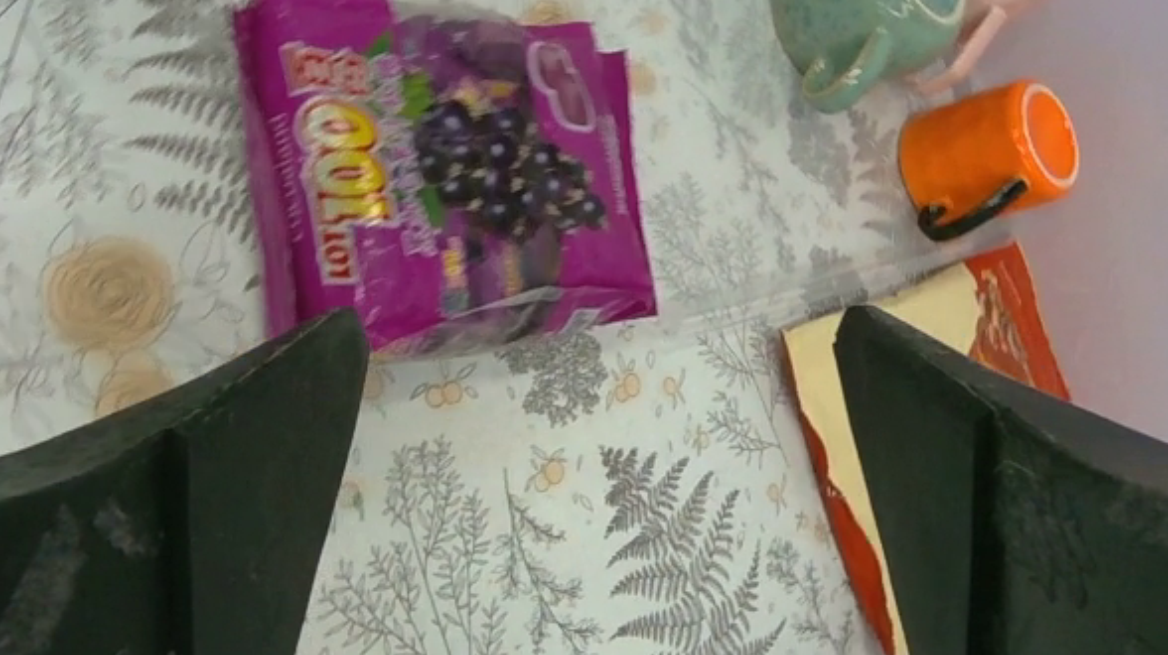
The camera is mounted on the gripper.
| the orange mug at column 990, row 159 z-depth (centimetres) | 54.6 |
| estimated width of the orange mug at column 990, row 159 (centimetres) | 7.8 |
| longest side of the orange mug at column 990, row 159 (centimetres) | 11.1 |
